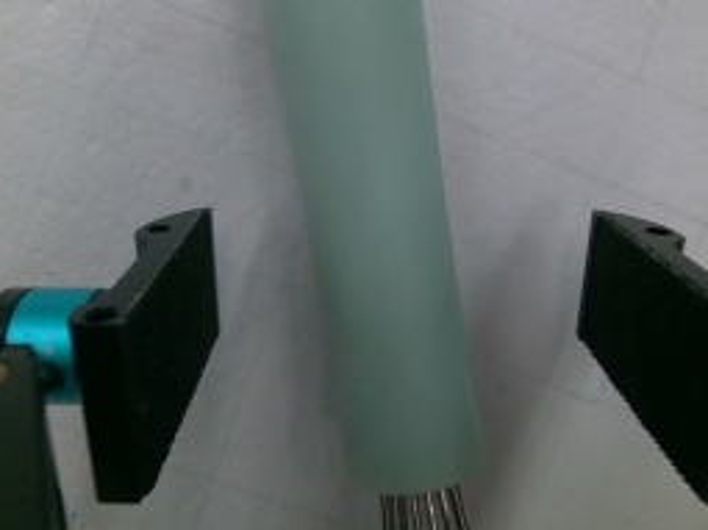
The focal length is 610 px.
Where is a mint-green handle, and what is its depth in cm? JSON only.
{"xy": [342, 12], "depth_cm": 8.9}
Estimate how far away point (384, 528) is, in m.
0.114
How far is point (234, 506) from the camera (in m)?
0.114
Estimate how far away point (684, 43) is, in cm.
11.5
